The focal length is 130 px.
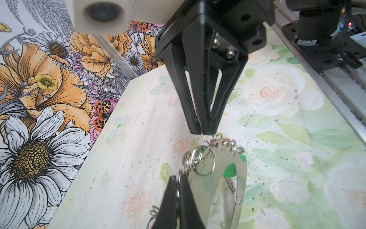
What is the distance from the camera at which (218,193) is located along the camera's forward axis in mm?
216

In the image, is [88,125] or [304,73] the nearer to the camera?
[304,73]

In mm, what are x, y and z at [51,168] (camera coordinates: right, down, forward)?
(-439, 189, 444)

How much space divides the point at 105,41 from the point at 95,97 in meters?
0.305

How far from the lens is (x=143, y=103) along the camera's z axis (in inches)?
21.15

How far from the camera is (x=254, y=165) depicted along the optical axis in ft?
0.701

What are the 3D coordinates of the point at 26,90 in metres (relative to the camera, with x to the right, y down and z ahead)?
(-0.509, -0.060, 0.429)

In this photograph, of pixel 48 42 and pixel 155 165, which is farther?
pixel 48 42

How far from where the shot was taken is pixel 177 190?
0.079 metres

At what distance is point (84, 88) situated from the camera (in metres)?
0.592

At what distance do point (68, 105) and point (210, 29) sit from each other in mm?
640

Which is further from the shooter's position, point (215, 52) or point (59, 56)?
point (59, 56)

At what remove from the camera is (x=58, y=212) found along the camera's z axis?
1.290ft

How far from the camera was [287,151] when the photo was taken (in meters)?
0.204

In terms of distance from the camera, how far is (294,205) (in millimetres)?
167

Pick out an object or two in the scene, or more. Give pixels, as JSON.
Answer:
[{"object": "keyring", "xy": [241, 172]}]

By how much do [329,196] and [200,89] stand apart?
0.213 m

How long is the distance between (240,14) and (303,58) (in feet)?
0.983
